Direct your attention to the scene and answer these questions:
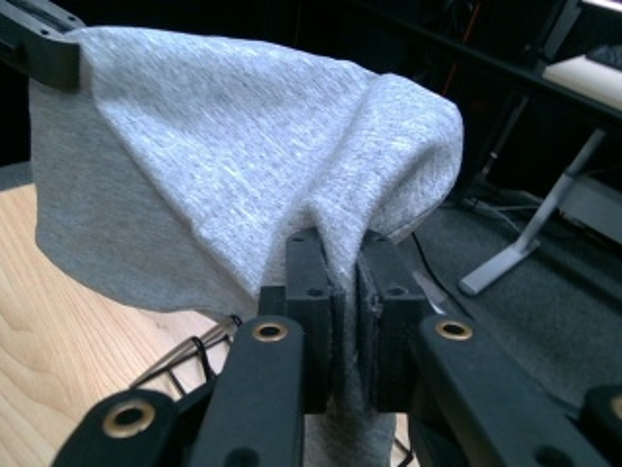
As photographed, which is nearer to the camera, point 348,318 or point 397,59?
point 348,318

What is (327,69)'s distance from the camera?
0.174 m

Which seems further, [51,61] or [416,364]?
[51,61]

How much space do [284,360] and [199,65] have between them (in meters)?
0.146

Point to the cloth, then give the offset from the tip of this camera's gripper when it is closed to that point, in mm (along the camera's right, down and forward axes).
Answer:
[226,166], offset (-40, -33, 57)

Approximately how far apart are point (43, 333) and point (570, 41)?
5.302ft

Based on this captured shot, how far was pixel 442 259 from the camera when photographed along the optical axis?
157.9cm

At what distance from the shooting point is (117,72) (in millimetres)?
170

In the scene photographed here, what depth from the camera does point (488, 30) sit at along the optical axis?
1.426m

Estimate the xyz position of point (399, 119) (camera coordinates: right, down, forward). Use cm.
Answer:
(2.8, -3.6, 13.3)

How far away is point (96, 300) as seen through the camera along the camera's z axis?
414mm

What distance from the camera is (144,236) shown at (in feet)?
0.620

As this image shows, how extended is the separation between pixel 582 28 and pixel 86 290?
159.6cm

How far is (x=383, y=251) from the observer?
99 mm

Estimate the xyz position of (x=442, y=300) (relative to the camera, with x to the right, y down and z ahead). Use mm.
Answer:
(438, 225, 1428)

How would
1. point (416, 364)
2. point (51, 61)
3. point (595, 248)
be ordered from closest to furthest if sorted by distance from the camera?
point (416, 364) → point (51, 61) → point (595, 248)

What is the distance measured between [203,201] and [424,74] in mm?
1873

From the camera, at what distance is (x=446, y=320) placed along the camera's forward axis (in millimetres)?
74
